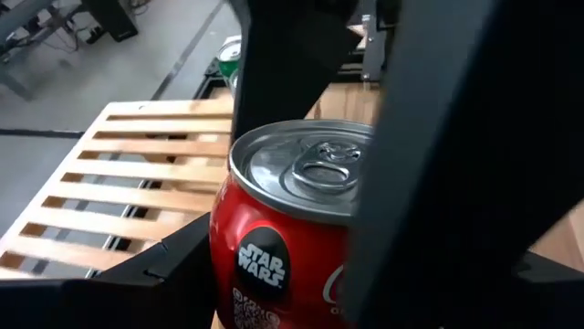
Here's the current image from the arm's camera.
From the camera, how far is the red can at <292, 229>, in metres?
0.062
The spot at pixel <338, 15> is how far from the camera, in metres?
0.116
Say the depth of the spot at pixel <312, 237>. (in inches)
2.4
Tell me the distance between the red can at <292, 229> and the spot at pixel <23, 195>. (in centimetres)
256.2
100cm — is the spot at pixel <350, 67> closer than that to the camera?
yes
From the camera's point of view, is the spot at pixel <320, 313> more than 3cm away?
yes
